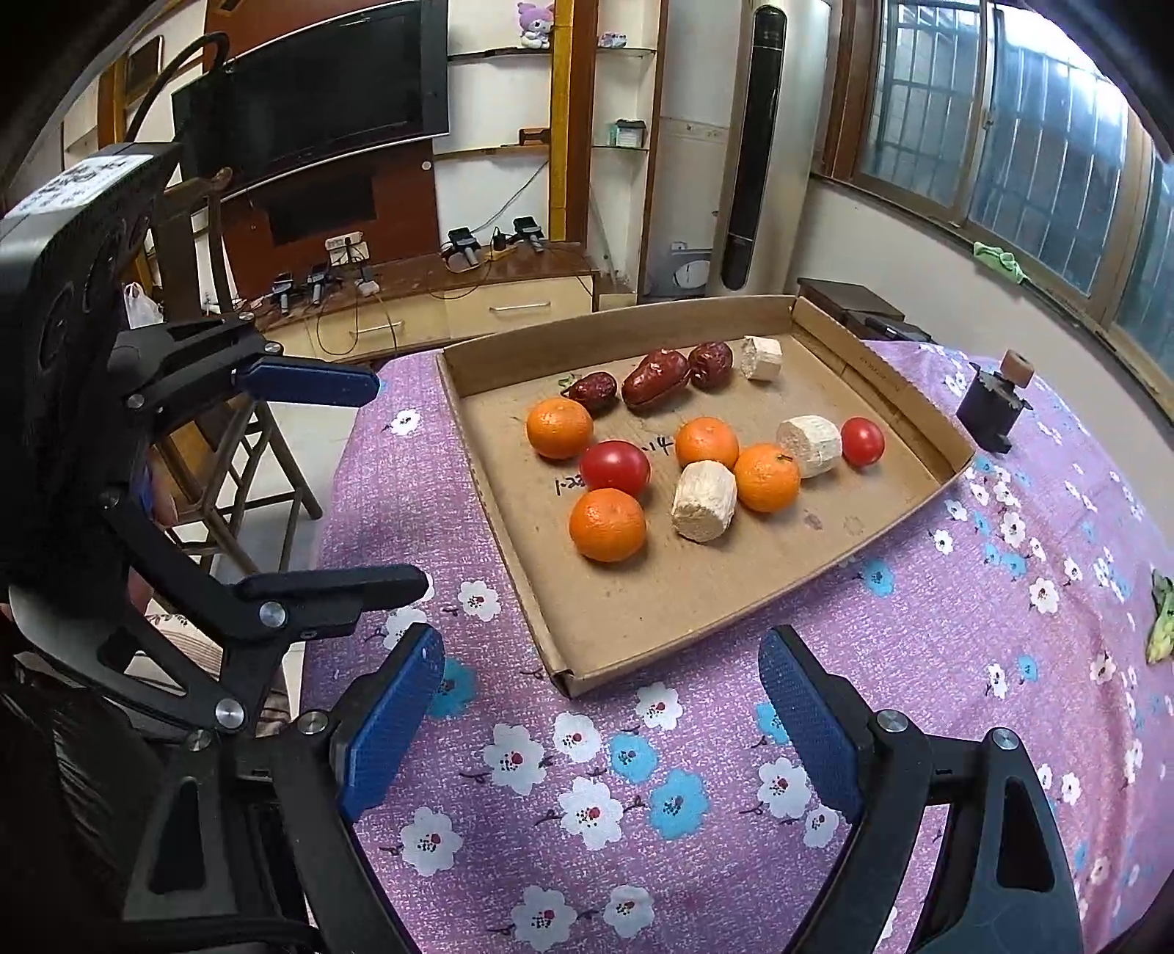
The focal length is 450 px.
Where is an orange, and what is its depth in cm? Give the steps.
Position in the image: (609, 531)
Edge pixels: (569, 525), (646, 525)
Size in pixels = 646 - 569 = 77 px
True size ≈ 3.3 cm
Depth = focal length × true size / size in pixels = 450 × 3.3 / 77 = 19.3 cm
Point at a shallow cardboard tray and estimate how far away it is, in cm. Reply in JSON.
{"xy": [596, 621], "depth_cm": 18.7}
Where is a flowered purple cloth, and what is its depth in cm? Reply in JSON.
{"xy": [654, 813], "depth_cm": 13.7}
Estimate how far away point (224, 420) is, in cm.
68.8
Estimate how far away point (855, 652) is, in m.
0.180
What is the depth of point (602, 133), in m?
1.428
